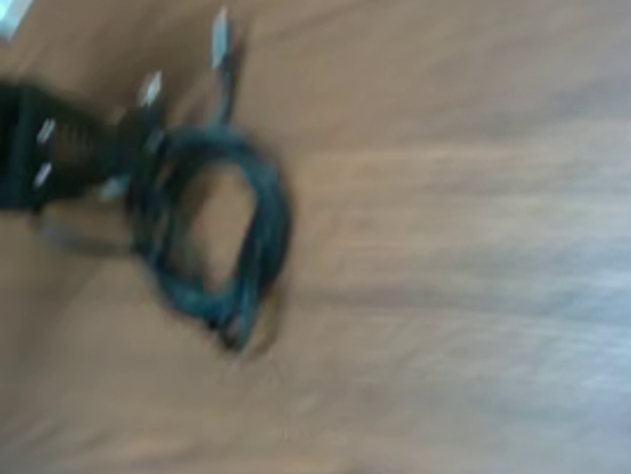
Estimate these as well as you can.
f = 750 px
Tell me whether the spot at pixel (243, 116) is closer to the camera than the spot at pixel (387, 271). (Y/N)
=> N
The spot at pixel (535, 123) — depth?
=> 0.365 m
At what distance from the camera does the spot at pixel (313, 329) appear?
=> 0.407 m
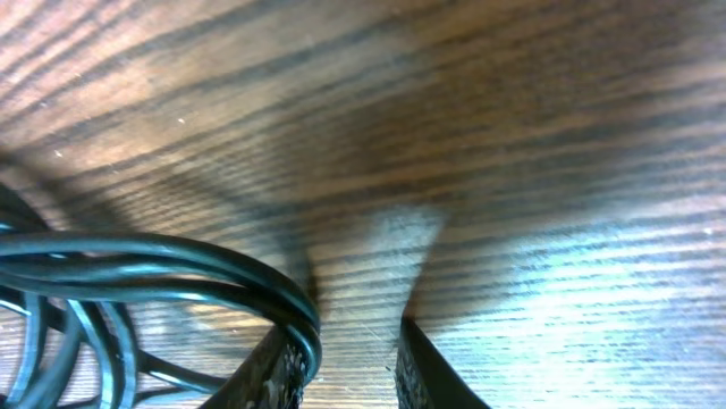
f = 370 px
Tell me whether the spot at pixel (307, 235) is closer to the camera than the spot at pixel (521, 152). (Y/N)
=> N
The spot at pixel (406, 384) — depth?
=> 0.082 m
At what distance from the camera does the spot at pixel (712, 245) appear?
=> 0.067 m
